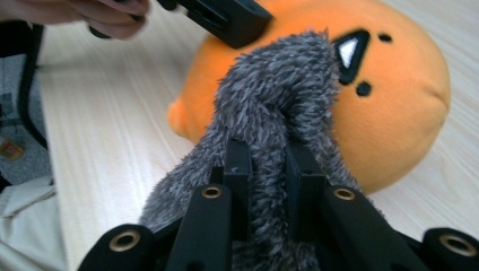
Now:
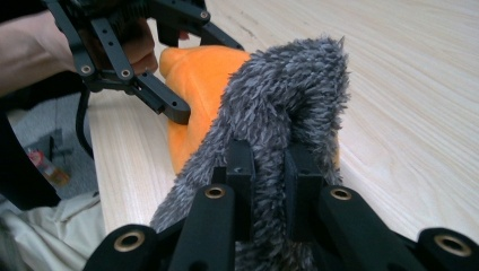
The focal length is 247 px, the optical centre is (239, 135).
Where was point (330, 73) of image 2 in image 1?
moved
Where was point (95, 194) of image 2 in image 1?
[52, 183]
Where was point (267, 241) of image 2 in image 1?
moved
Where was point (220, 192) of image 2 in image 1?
on the gripper
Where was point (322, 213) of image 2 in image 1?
on the gripper
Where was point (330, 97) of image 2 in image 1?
moved
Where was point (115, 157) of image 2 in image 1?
[80, 139]
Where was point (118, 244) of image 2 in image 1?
on the gripper
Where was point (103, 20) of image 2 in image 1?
moved
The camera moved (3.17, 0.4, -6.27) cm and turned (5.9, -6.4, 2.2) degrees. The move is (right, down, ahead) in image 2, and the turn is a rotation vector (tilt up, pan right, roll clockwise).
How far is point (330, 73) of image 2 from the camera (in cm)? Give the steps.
Same point in image 1: it moved, so can't triangulate
Depth ≈ 9.2 cm
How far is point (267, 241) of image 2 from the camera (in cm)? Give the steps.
Same point in image 1: it moved, so can't triangulate
Depth ≈ 8.0 cm
